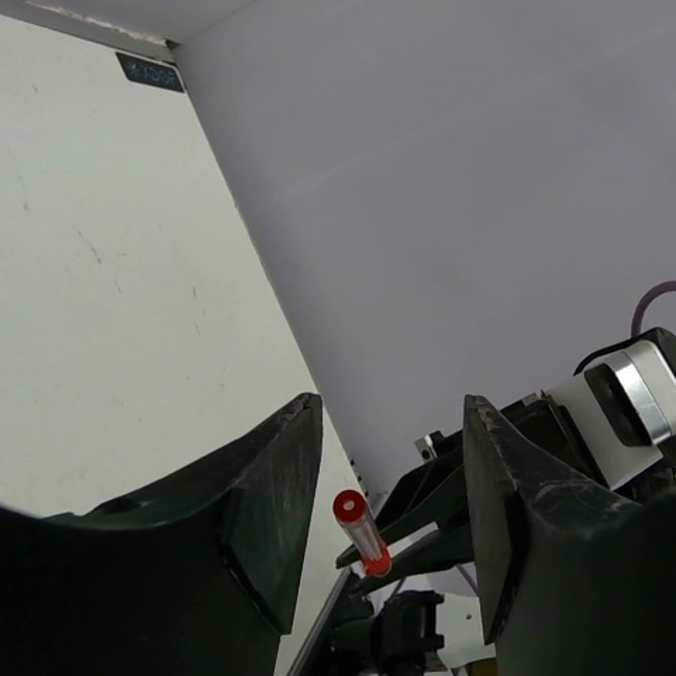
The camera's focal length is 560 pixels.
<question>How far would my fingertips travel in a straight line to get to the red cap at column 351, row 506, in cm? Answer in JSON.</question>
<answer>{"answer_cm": 2.9}</answer>
